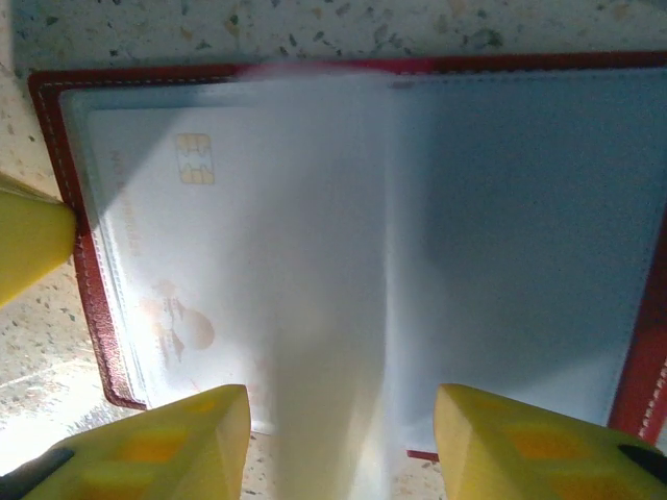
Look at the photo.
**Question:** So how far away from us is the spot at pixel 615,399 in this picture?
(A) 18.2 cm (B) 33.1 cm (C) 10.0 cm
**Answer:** C

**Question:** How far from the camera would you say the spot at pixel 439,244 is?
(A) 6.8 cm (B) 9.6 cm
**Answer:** B

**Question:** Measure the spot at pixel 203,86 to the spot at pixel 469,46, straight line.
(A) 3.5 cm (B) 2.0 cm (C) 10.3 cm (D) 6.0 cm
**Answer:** D

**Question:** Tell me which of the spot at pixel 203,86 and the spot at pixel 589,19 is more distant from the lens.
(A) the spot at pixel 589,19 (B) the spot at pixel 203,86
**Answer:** B

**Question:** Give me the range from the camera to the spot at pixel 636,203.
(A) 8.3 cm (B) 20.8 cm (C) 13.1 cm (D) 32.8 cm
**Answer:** A

